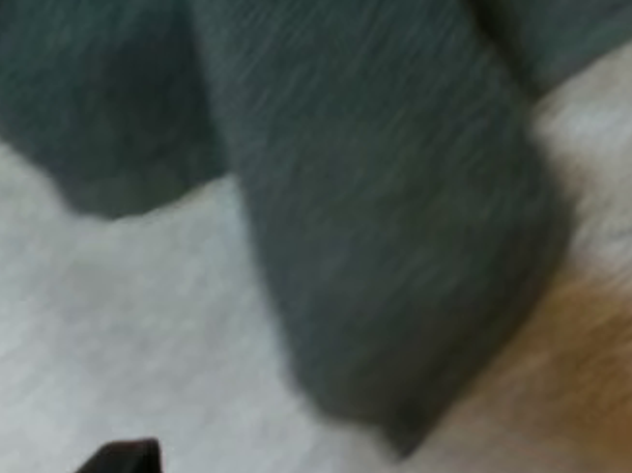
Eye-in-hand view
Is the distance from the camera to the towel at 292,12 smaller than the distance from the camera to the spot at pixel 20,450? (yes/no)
Yes.
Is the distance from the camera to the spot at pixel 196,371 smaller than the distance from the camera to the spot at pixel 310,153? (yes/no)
No.
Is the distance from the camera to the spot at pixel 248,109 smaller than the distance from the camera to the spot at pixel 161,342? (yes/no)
Yes.
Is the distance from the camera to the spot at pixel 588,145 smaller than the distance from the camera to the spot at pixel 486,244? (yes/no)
No.
